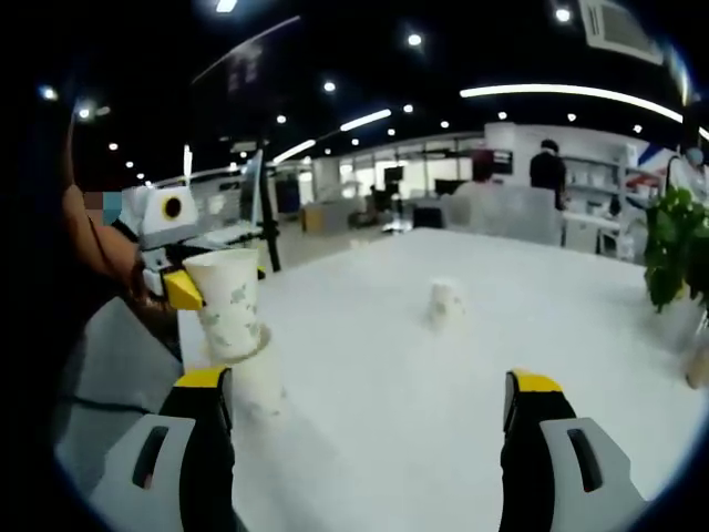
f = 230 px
depth gap point (x=373, y=159) vs point (x=472, y=296) (metres):
5.16
distance camera to point (x=369, y=232) (metres):
5.59
Euclidean point (x=369, y=232)–point (x=320, y=131) (metres):
2.77
